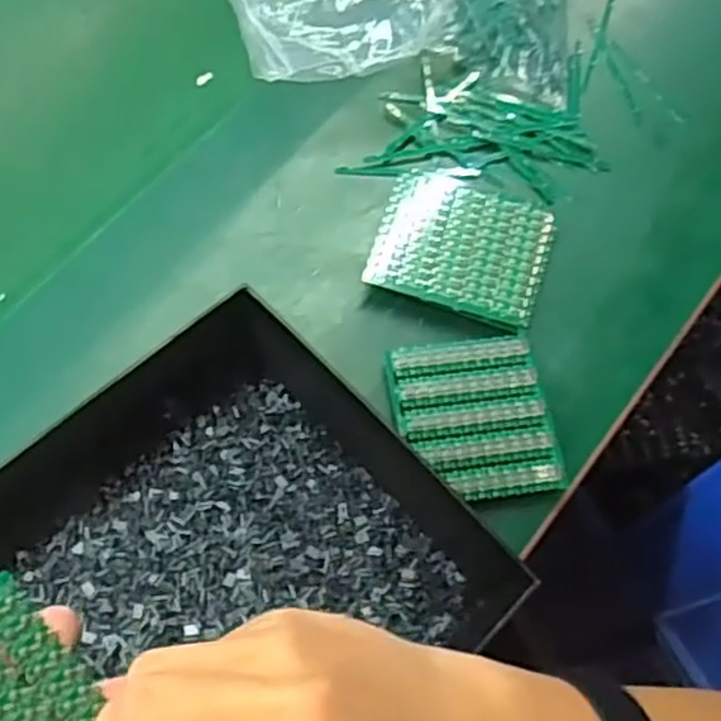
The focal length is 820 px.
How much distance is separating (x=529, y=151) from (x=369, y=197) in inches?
4.26

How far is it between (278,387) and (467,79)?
0.852ft

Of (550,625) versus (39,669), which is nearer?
(39,669)

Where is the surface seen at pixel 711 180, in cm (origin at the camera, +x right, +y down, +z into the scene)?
(22.2, -11.4, 53.0)

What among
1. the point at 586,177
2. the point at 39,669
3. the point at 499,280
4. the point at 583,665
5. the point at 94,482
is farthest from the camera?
the point at 583,665

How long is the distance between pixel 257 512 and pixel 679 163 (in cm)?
35.6

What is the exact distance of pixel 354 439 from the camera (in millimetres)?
400

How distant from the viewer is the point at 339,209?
49.9 centimetres

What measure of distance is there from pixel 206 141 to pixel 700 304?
0.317 metres

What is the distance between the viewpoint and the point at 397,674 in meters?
0.239

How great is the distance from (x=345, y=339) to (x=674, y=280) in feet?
0.662

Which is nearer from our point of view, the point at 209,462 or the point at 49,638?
the point at 49,638

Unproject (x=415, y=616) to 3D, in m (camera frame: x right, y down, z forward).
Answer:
(0.025, 0.117, 0.373)

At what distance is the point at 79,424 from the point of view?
0.378m

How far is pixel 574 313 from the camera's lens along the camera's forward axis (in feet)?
1.558

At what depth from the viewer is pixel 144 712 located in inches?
8.36

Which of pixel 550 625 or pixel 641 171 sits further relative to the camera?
pixel 550 625

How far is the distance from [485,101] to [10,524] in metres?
0.380

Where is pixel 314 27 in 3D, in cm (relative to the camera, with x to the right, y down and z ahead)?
(-2.8, -20.3, 50.4)

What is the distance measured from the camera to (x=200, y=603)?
0.347 meters

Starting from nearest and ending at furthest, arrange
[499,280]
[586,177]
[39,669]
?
1. [39,669]
2. [499,280]
3. [586,177]

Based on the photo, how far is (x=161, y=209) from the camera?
496mm

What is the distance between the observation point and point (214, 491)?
378 mm
